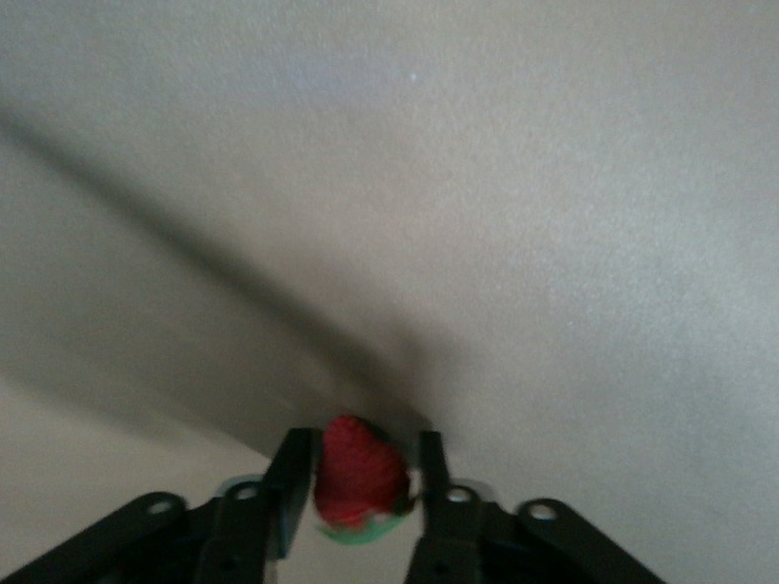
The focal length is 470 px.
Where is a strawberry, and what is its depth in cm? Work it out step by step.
Location: (360, 492)
Edge pixels: (362, 420), (362, 542)
Size in pixels = 542 - 420 = 122 px
True size: about 3.4 cm
Depth = focal length * true size / size in pixels = 470 * 3.4 / 122 = 13.1 cm
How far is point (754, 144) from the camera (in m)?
0.126
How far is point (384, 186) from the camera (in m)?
0.129
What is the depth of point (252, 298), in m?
0.140
